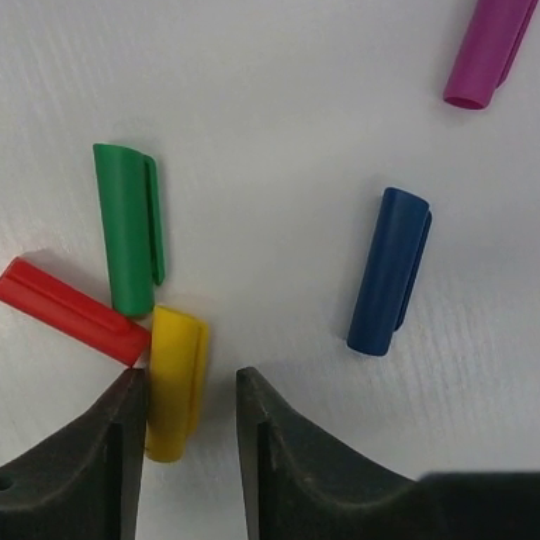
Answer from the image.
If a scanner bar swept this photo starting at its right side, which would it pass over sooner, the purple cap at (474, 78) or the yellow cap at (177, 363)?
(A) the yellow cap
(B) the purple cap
(B)

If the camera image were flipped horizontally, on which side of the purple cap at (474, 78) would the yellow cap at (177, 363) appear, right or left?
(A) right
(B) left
(A)

